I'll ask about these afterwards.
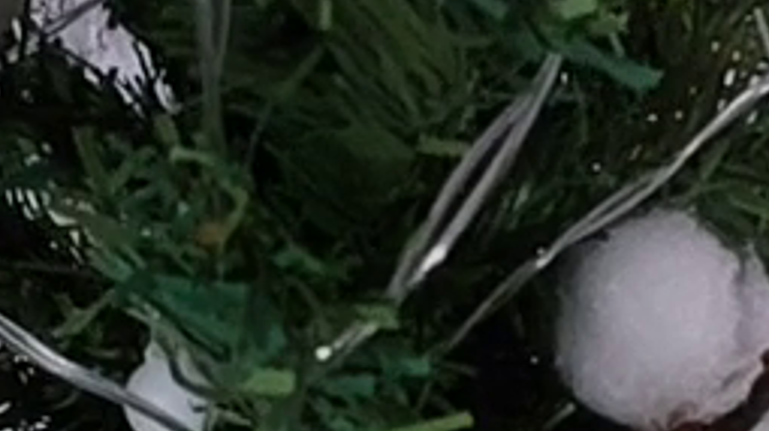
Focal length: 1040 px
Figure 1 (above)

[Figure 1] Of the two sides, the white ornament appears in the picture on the right.
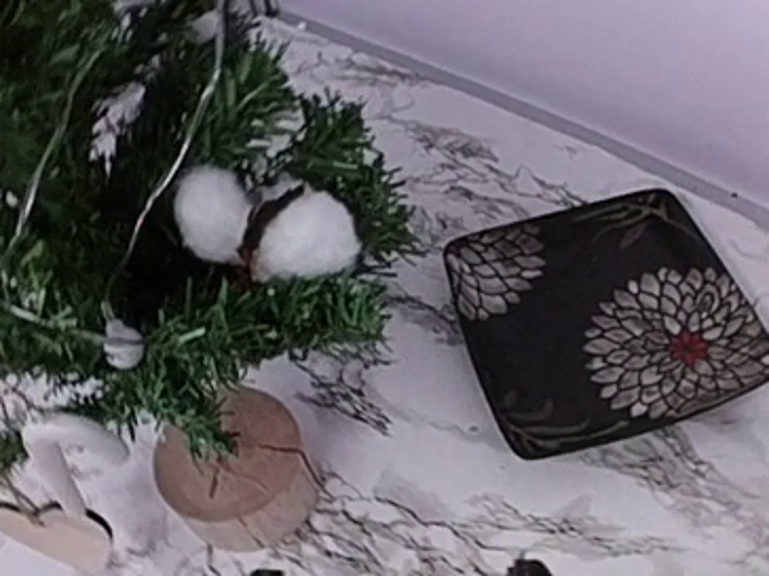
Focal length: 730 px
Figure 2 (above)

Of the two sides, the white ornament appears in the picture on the left.
